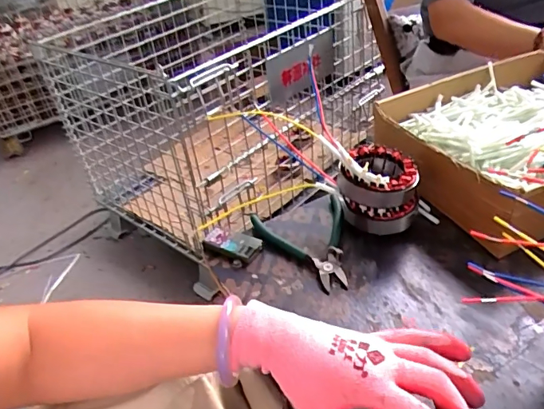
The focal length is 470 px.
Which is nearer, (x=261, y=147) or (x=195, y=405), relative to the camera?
(x=195, y=405)

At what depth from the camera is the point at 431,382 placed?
32.6 cm

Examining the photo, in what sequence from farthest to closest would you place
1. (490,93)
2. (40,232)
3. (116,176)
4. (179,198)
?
(40,232) → (116,176) → (179,198) → (490,93)

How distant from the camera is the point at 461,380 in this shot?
1.117 feet

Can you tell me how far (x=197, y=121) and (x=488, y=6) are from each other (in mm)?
623

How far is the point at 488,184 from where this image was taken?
1.548 feet

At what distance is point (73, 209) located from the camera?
1729mm

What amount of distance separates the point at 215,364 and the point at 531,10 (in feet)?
3.088

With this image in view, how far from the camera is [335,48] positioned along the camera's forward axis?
1279mm

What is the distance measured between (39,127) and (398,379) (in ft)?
6.592

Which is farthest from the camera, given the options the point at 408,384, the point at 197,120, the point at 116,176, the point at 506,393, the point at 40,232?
the point at 40,232

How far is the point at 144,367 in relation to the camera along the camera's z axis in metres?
0.363

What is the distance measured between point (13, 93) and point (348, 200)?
1822 millimetres

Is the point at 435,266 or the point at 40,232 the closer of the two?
the point at 435,266

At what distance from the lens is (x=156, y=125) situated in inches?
44.95

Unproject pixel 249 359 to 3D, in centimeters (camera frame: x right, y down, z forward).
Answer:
(-1.7, 11.6, 35.0)

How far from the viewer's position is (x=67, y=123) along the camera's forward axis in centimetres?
137.0

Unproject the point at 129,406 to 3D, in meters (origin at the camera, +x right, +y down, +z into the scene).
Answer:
(-0.115, 0.162, 0.375)

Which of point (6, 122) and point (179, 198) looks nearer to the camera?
point (179, 198)

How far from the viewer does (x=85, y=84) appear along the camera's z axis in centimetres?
120.0

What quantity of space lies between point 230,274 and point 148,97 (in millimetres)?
720

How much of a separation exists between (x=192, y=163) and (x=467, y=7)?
2.067ft

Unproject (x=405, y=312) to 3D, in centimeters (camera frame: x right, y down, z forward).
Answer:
(13.4, 10.8, 46.6)
